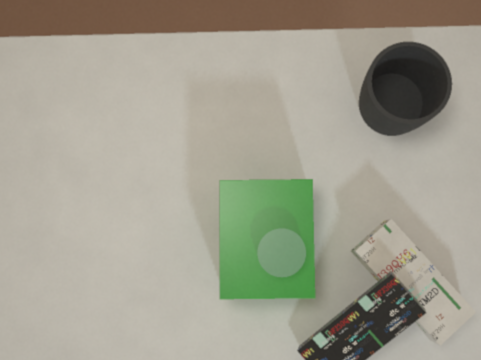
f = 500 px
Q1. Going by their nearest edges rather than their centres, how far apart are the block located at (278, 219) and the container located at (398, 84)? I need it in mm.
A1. 91 mm

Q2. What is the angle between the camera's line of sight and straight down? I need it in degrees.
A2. 9 deg

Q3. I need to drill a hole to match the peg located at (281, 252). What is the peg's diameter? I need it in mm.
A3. 46 mm

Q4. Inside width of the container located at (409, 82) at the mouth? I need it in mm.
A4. 74 mm

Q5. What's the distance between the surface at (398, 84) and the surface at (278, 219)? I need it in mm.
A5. 211 mm

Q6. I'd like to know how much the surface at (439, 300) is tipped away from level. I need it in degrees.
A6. 0 deg

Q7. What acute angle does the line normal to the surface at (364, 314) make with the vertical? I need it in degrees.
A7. 16 deg

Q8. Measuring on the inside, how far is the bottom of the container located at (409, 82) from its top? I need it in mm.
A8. 67 mm

